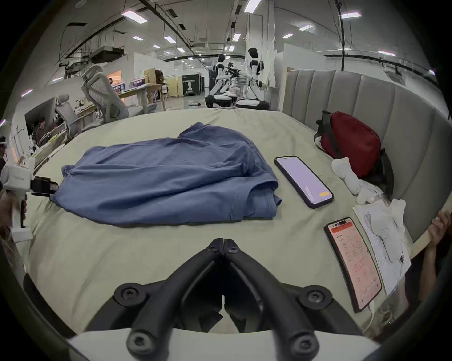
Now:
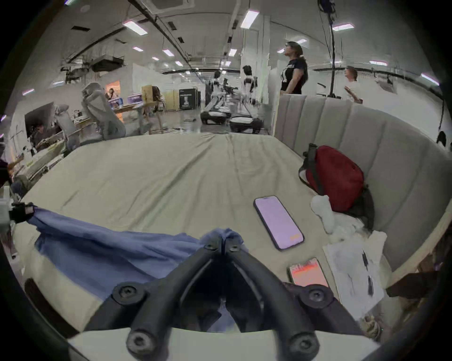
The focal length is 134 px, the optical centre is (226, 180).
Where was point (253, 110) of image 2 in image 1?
[260, 93]
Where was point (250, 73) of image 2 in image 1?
[256, 56]
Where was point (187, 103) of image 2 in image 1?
[190, 88]
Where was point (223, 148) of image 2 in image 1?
[232, 118]
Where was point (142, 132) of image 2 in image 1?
[146, 113]
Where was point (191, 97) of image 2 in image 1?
[195, 82]
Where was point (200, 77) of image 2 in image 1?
[203, 63]
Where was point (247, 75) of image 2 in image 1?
[253, 57]
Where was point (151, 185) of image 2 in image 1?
[151, 156]
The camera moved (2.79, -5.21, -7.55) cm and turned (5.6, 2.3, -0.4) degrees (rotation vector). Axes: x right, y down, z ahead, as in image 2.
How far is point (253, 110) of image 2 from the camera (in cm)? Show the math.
Match in image 1: (260, 93)
Lens distortion: too large to triangulate
Estimated depth ~ 266.3 cm
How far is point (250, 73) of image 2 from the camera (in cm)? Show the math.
Match in image 1: (256, 56)
Lens distortion: too large to triangulate
Estimated depth ~ 222.0 cm
